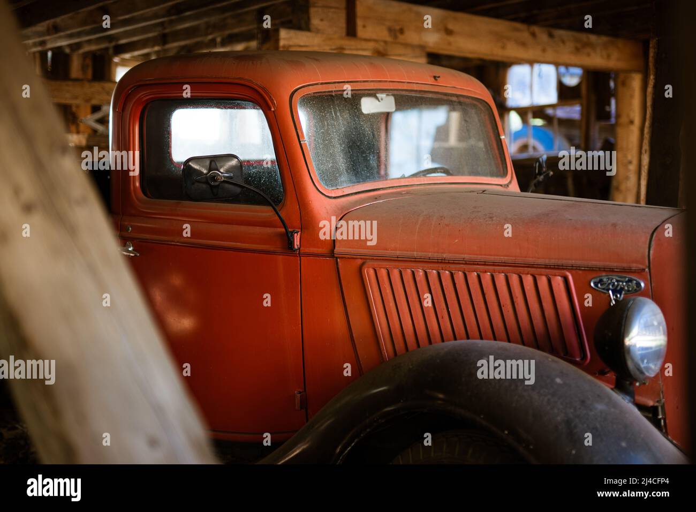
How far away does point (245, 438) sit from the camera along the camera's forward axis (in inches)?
104

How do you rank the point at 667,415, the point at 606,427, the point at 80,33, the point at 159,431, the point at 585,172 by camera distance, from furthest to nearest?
the point at 585,172 > the point at 80,33 > the point at 667,415 > the point at 606,427 > the point at 159,431

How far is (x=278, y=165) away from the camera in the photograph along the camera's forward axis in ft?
8.32

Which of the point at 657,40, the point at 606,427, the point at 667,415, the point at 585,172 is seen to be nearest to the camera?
the point at 606,427

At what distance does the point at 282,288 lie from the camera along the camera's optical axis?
2.51 meters

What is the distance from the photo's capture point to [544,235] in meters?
2.22

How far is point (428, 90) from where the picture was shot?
9.76ft

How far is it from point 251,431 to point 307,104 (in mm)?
1284

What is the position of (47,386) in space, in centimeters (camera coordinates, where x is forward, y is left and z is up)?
(121, 54, -23)

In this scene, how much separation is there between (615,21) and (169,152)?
5985 millimetres

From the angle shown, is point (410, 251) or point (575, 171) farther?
point (575, 171)

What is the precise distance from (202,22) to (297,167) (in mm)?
6087

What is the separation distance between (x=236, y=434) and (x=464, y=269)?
113cm

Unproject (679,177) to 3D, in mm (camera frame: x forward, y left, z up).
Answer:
(4746, -2328, 550)

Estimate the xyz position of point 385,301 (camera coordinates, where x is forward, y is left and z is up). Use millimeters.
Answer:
(2398, -134, -160)

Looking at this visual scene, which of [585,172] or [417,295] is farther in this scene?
[585,172]

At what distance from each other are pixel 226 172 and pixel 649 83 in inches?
154

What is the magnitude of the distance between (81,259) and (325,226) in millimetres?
1297

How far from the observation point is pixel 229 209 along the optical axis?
264 centimetres

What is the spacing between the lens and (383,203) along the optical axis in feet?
8.40

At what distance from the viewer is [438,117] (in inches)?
119

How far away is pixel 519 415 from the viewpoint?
170cm

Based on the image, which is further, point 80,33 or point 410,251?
point 80,33
